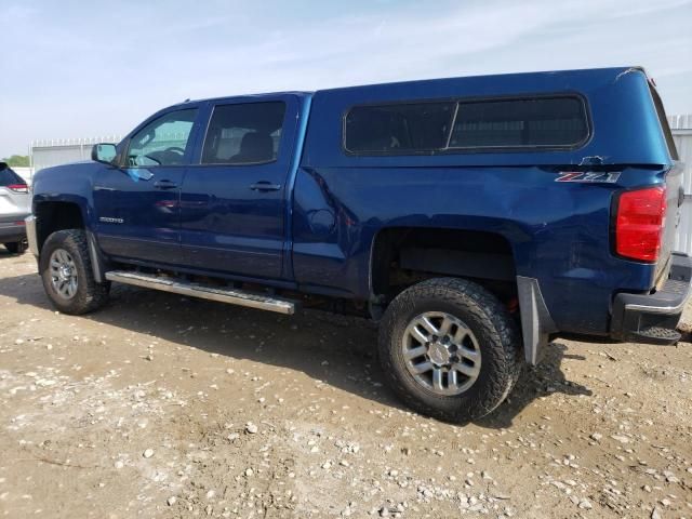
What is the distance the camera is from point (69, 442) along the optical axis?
3107 mm

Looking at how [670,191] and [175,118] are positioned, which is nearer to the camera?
[670,191]

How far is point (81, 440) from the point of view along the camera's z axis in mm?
3131

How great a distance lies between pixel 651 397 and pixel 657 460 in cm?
93

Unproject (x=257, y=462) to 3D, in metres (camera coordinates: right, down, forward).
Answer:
(-0.47, 1.08, 2.93)

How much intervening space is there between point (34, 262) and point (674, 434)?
342 inches

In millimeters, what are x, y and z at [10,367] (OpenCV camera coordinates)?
(-2565, 822, 4215)

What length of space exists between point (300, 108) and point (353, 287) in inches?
53.9

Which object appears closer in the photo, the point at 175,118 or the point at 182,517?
the point at 182,517

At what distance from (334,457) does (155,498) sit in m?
0.92

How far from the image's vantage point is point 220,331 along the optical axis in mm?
5129

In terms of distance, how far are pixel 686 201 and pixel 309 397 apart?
6662mm

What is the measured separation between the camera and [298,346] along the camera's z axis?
15.5 feet

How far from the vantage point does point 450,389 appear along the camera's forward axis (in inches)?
133

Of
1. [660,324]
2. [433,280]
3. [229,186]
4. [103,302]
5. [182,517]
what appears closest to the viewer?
[182,517]

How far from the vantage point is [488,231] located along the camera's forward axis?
125 inches

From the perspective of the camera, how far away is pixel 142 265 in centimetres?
508

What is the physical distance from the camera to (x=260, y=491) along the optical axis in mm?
2682

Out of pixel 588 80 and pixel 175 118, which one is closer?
pixel 588 80

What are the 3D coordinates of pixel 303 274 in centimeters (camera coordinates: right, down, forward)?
(-31, 10, 395)

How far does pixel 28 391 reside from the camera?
3.77m

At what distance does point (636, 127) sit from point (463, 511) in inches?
82.6

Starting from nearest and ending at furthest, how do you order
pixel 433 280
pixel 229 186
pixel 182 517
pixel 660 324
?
pixel 182 517
pixel 660 324
pixel 433 280
pixel 229 186
